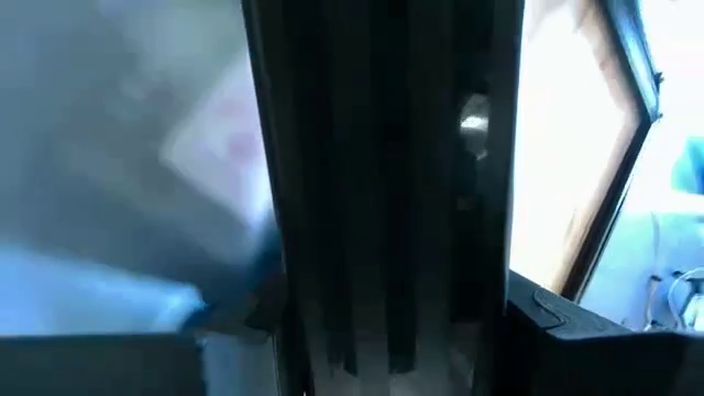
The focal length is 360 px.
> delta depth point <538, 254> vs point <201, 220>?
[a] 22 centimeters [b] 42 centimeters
a
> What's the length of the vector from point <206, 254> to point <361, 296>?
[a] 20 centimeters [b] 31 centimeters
a
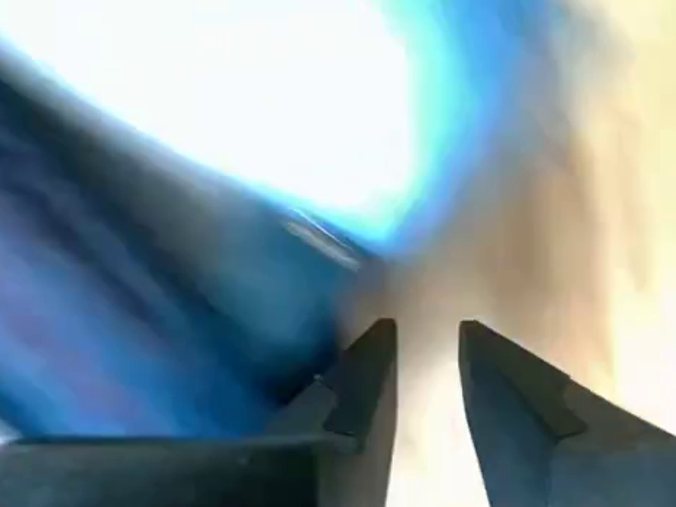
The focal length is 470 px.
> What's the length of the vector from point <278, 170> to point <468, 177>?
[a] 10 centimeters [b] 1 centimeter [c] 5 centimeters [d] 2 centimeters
c
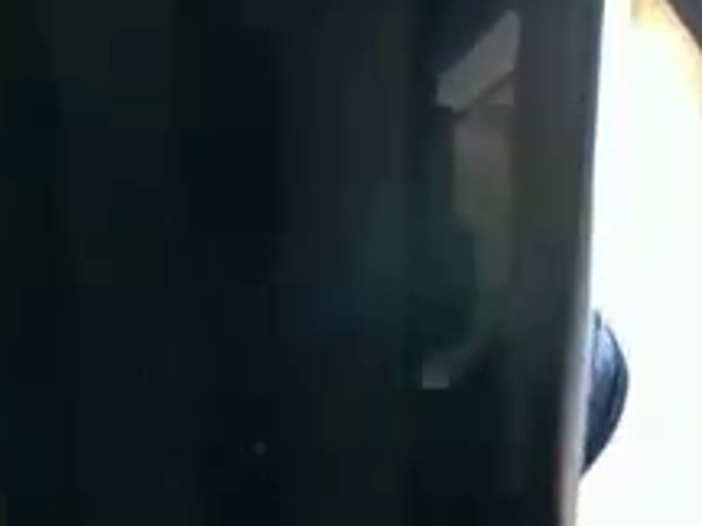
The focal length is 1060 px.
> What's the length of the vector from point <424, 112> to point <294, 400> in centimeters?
2 centimeters
